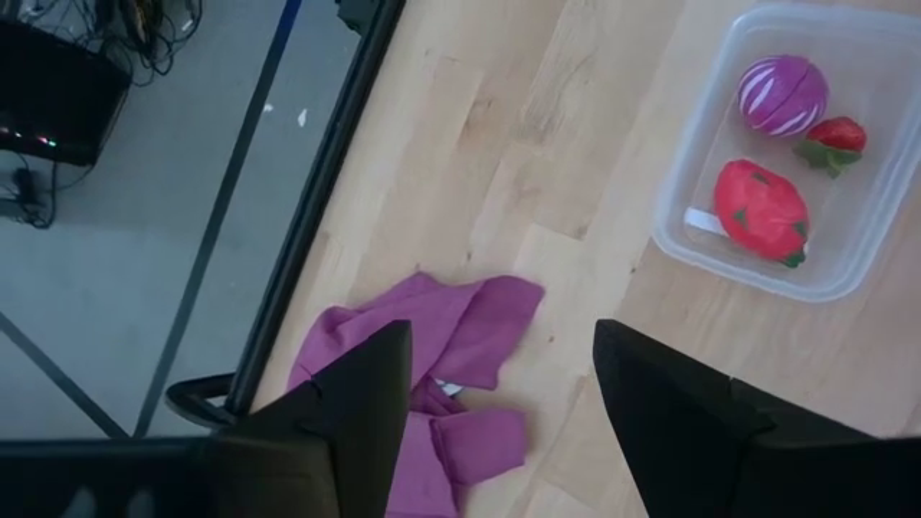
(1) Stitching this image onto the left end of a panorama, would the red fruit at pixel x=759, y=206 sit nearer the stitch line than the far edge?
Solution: Yes
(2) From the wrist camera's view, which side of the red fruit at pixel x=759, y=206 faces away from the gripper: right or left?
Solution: Right
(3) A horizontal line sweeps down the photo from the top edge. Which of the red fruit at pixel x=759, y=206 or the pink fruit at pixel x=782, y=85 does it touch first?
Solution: The pink fruit
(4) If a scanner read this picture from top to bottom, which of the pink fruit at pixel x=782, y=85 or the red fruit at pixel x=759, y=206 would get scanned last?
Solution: The red fruit
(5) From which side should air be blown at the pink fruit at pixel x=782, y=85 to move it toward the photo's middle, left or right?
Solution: Right
